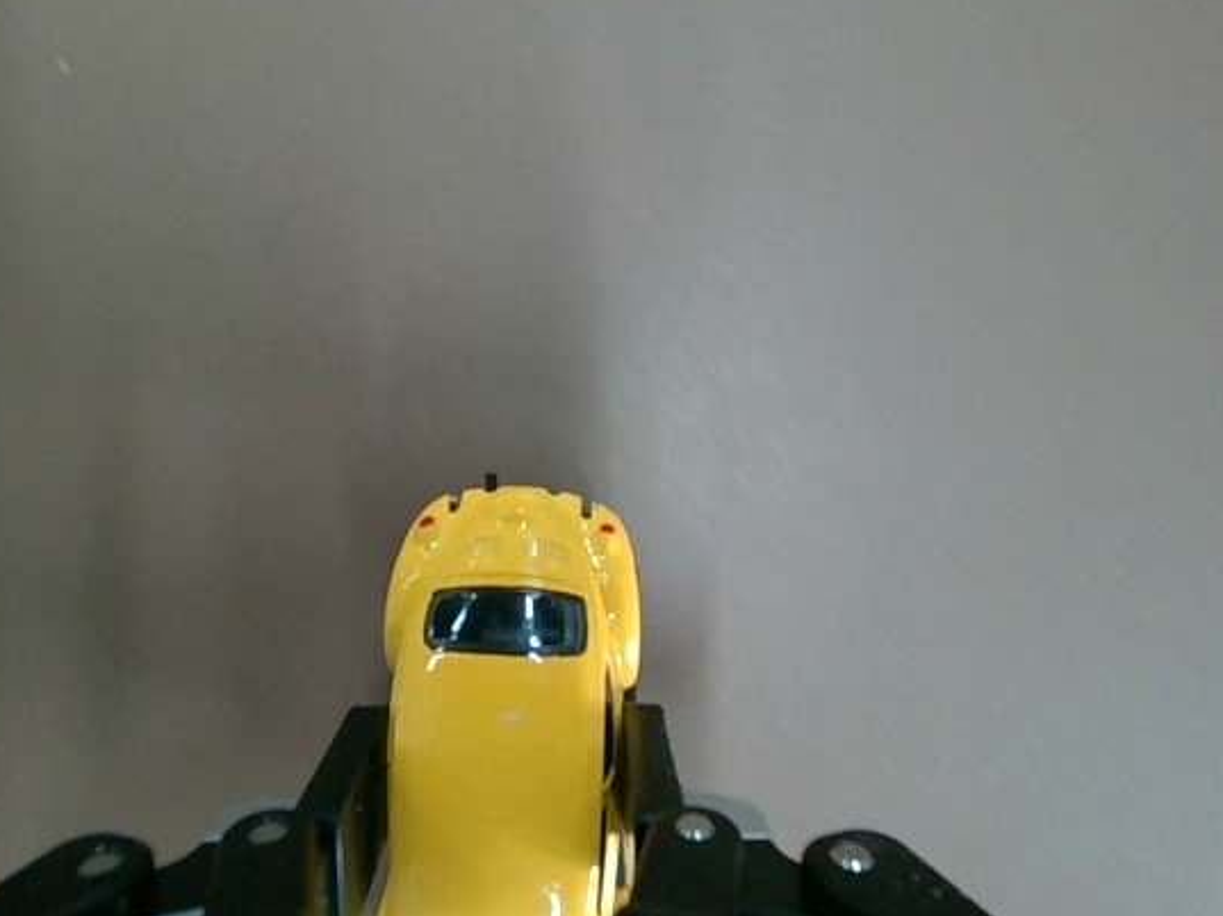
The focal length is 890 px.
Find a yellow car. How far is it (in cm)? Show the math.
Pixel: (513, 620)
Edges: (391, 714), (621, 723)
Span in pixels = √((621 - 391)² + (723 - 714)²) = 230 px
Real span ≈ 3.7 cm
Depth = focal length × real span / span in pixels = 890 × 3.7 / 230 = 14.3 cm
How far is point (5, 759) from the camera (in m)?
0.186
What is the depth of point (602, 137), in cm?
18.9
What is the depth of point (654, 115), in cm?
19.0
